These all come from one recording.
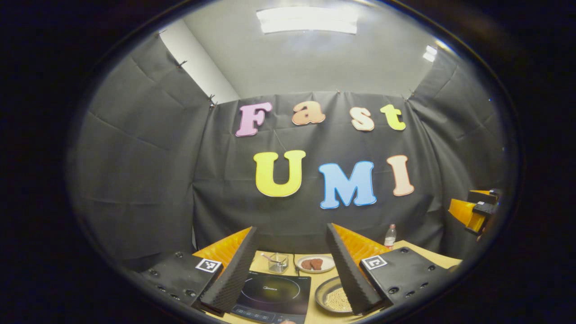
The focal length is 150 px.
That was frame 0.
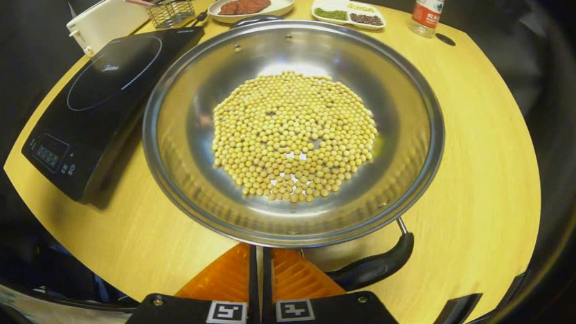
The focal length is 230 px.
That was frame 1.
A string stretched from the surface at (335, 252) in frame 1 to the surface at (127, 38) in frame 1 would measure fifty-four centimetres.
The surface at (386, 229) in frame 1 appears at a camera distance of twenty centimetres.
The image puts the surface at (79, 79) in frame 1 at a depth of twenty-four centimetres.
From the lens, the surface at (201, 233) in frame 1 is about twenty centimetres away.
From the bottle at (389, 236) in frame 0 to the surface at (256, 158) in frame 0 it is one hundred two centimetres.
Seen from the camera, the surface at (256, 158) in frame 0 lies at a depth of one hundred centimetres.
